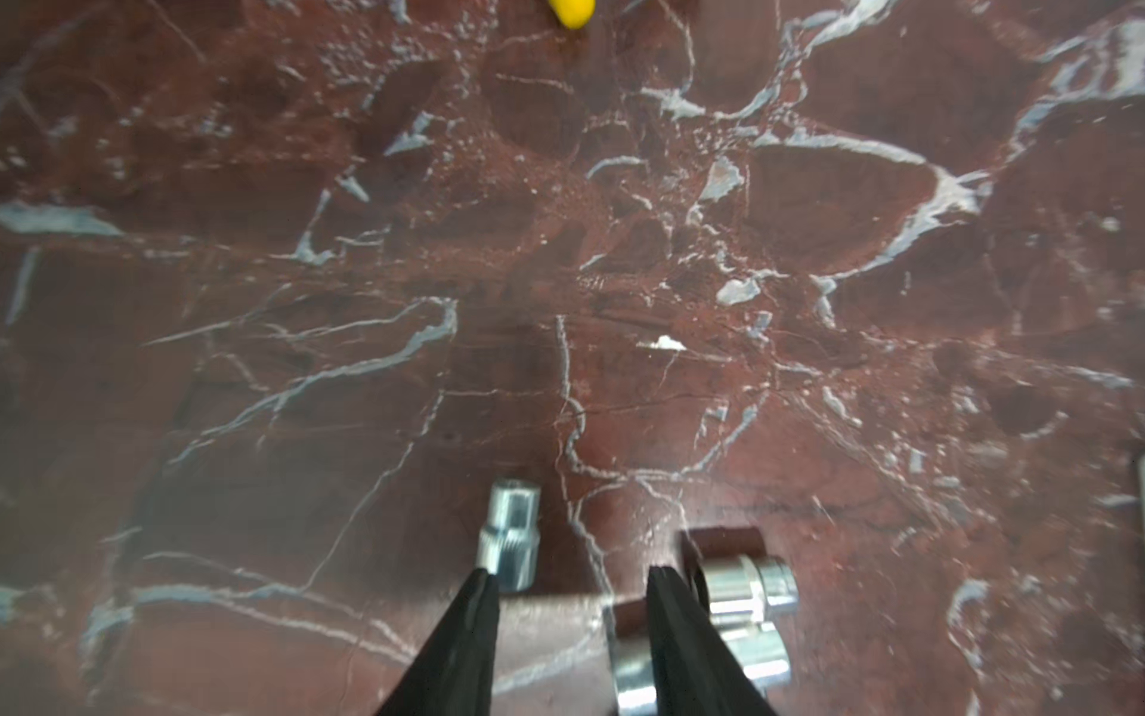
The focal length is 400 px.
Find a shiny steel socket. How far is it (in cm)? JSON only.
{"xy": [510, 538], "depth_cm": 10.6}
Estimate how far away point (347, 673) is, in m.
0.12
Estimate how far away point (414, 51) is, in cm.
11.8
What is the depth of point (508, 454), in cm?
12.0
